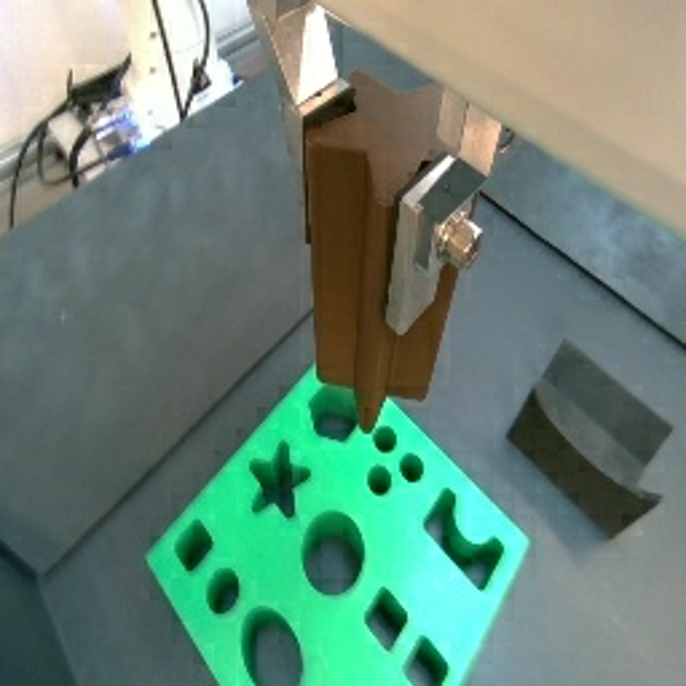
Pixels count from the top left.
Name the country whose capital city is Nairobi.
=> Kenya
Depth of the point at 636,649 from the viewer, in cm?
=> roughly 36.5cm
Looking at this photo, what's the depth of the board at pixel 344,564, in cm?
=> roughly 38.6cm
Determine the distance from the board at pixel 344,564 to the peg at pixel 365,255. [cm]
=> roughly 30.7cm
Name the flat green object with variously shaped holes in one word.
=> Board
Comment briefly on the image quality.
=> Well lit but slightly grainy
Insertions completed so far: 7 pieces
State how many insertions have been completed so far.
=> 7 pieces
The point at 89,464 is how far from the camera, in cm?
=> roughly 40.0cm
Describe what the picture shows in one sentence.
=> A gripper holds a brown star-shaped block above a green board with shaped holes, with a dark block with a curved cutout lying on the grey surface nearby.
